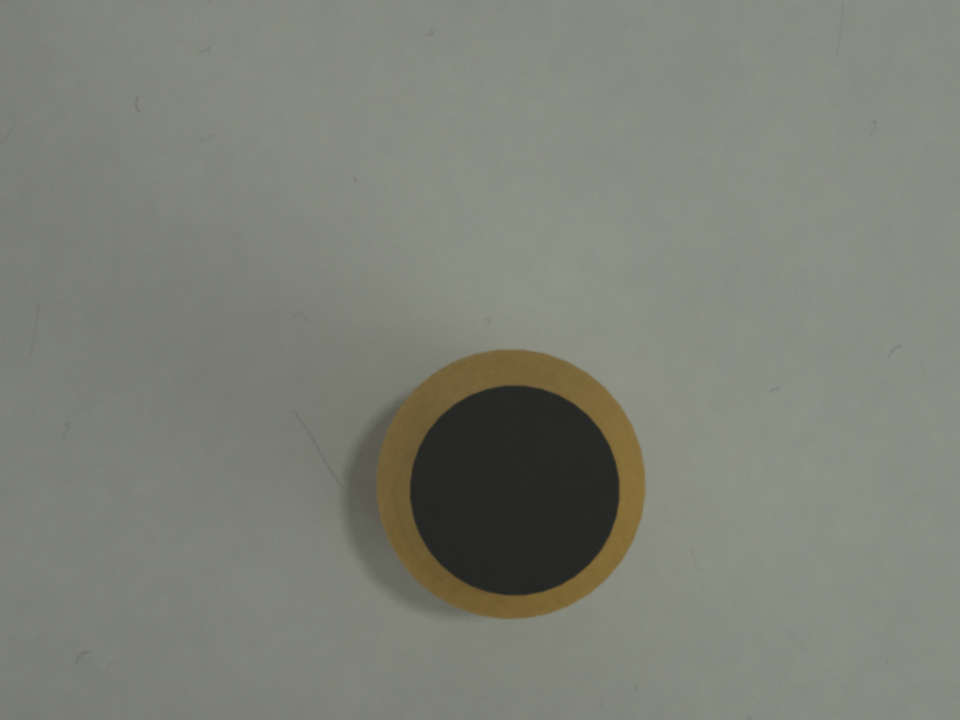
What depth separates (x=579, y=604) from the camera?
13.86 inches

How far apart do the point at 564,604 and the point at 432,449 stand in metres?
0.047

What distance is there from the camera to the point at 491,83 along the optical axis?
357 mm

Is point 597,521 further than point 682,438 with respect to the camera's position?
No

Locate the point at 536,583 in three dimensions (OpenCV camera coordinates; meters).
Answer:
(0.008, 0.032, 0.236)

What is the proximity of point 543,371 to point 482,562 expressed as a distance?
0.133ft

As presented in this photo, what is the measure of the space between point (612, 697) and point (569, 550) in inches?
4.90

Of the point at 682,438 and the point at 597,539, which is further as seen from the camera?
the point at 682,438

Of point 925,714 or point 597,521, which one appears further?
point 925,714

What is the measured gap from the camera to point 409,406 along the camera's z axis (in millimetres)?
269

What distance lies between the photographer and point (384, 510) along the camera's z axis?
26.9 centimetres

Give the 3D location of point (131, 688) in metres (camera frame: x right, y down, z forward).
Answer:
(-0.074, 0.070, 0.351)

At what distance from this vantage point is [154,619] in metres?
0.352

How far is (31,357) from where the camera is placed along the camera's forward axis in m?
0.355

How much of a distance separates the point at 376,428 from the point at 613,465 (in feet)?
0.409

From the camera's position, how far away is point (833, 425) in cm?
35.4

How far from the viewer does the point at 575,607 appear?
1.155ft

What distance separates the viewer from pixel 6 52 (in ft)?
1.175

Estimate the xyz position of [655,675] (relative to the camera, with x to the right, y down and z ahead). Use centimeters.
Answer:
(3.7, 6.7, 35.1)

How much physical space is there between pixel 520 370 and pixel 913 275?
12.8cm
